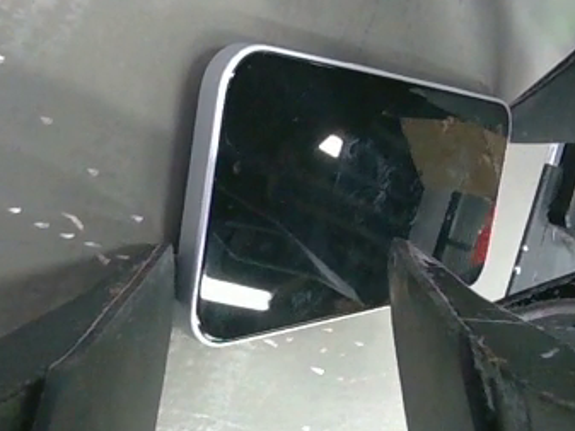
- Determine the axial distance between the fingertips and the white-rimmed phone @ (325, 159). Report lengths in cm. Round it. Number only.
= 4
- Which way is the white-rimmed phone @ (325, 159), left or right of the gripper jaws?
= right
